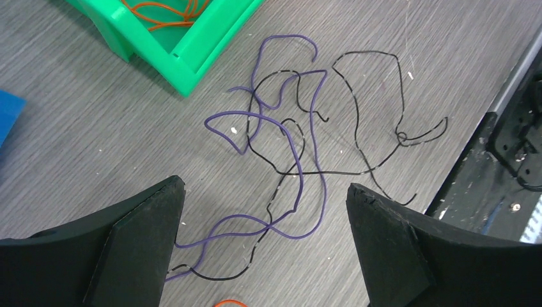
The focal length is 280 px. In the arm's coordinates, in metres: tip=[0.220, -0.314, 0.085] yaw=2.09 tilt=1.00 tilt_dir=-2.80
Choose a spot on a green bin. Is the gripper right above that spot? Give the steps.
Green bin: pixel (181, 50)
Going straight down, the gripper lands at: (242, 187)
Offset right in the picture ≈ -0.047 m
Offset up in the picture ≈ 0.083 m
Picture right, in the arm's axes = (cos(yaw), sin(yaw)) = (cos(2.09), sin(2.09)) = (-0.496, 0.868)
Picture up, in the arm's axes = (-sin(yaw), cos(yaw)) = (-0.868, -0.496)
Move = offset right · picture right + offset up · picture up = -0.047 · (-0.496, 0.868) + 0.083 · (-0.868, -0.496) = (-0.049, -0.082) m
New position = tip + move = (0.220, -0.314) + (-0.049, -0.082) = (0.171, -0.396) m
Length of the move = √((-0.049)² + (-0.082)²) = 0.096 m
Lined up (within 0.02 m)? 0.096 ≥ 0.02, so no
